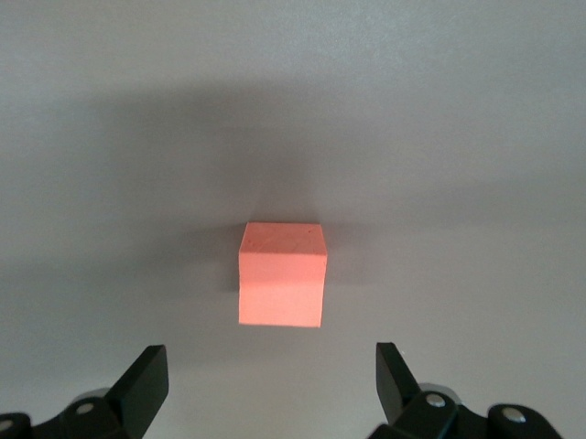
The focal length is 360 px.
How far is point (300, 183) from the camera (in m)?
0.289
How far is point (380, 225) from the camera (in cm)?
30.5
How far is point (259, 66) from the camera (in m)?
0.254
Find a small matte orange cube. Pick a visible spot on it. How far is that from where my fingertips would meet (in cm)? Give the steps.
Where the fingertips would meet: pixel (271, 349), depth ≈ 16.4 cm
Small matte orange cube: pixel (281, 273), depth ≈ 25.3 cm
Forward = object depth - fingertip depth = 25.3 - 16.4 = 8.9 cm
Right of the fingertips ≈ 0.1 cm
Down from the fingertips ≈ -2.3 cm
Total distance = sqrt(forward^2 + right^2 + down^2) = sqrt(8.9^2 + 0.1^2 + (-2.3)^2) = 9.2 cm
